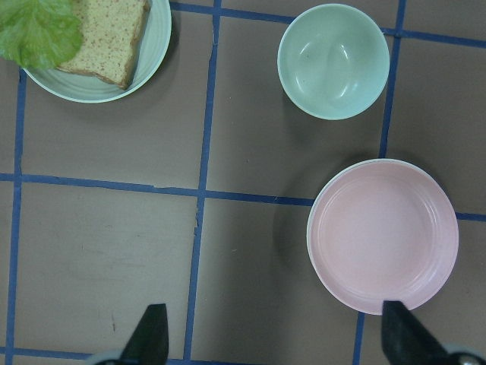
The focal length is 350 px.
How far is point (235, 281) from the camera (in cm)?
49.0
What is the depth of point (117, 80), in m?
0.43
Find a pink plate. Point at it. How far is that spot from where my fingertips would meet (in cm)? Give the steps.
Where the fingertips would meet: pixel (272, 310), depth ≈ 16.0 cm
Pink plate: pixel (383, 236), depth ≈ 49.1 cm
Forward = object depth − fingertip depth = 49.1 − 16.0 = 33.1 cm
Right of the fingertips ≈ 18.1 cm
Down from the fingertips ≈ 1.6 cm
Total distance = √(forward² + right² + down²) = √(33.1² + 18.1² + 1.6²) = 37.8 cm
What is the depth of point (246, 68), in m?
0.47
